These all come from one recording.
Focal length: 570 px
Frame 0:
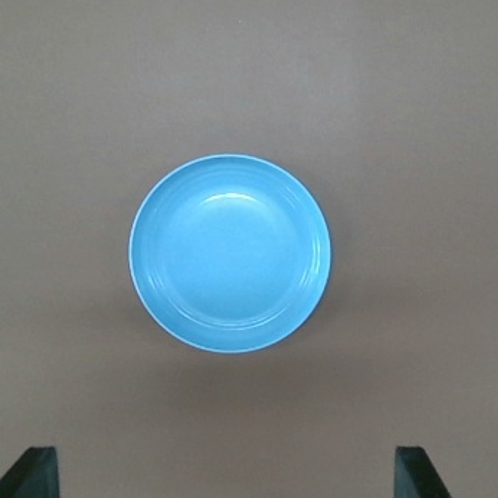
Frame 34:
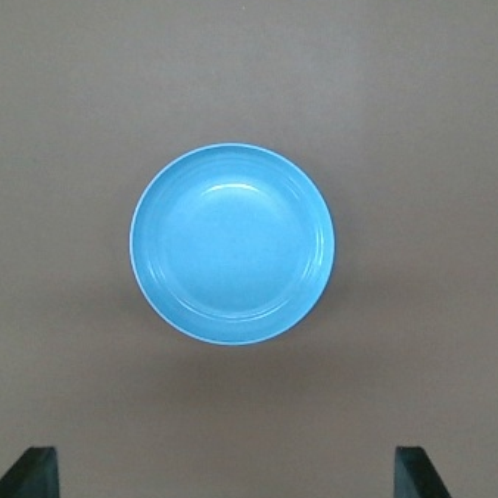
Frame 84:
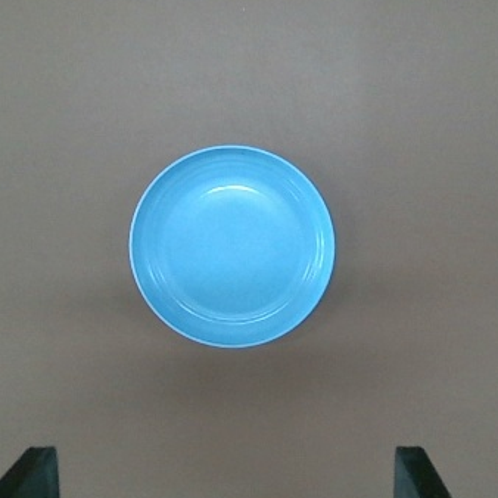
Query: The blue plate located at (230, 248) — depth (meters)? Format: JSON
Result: {"estimate_m": 0.571}
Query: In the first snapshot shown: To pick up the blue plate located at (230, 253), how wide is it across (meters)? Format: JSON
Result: {"estimate_m": 0.198}
